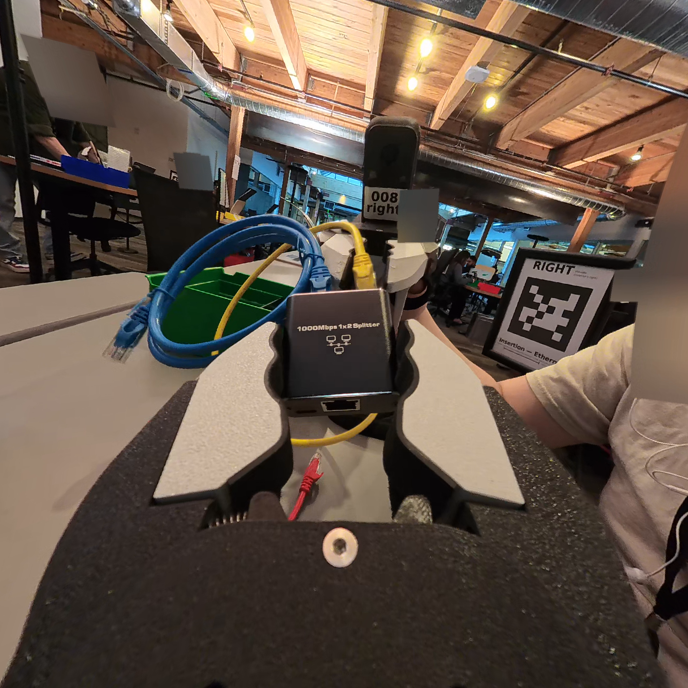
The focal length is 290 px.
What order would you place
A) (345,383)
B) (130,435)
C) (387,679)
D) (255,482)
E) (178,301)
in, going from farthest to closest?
(178,301)
(130,435)
(345,383)
(255,482)
(387,679)

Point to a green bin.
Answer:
(229, 293)

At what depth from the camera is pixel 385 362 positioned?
124 millimetres

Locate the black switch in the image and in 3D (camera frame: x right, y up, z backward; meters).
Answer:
(338, 346), at (-0.002, -0.001, -0.129)

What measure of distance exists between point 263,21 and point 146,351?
5770mm

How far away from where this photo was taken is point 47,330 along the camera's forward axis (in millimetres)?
405

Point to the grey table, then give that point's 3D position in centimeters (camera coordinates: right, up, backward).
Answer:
(72, 391), at (-28.1, -5.0, -30.1)

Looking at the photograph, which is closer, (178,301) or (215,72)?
(178,301)

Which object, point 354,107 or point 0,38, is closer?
point 0,38

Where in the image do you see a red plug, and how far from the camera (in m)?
(312, 474), 0.264 m

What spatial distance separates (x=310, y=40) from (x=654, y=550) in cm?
591.6

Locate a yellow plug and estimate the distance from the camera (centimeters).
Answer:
(362,271), 16.1 centimeters

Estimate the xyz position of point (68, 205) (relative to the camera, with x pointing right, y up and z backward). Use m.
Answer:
(-2.126, 1.067, -2.247)

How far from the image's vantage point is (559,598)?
4.7 centimetres

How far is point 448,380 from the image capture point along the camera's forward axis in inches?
3.65

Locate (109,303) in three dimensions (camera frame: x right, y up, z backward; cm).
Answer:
(-43.0, 7.3, -53.5)

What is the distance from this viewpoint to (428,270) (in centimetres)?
22.2

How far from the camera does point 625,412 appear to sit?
12.77 inches

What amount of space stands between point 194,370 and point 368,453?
25.7 cm

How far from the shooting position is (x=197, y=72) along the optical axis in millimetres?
4474

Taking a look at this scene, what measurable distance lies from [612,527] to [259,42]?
256.45 inches

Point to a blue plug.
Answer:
(318, 276)

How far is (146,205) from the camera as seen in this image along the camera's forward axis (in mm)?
1222
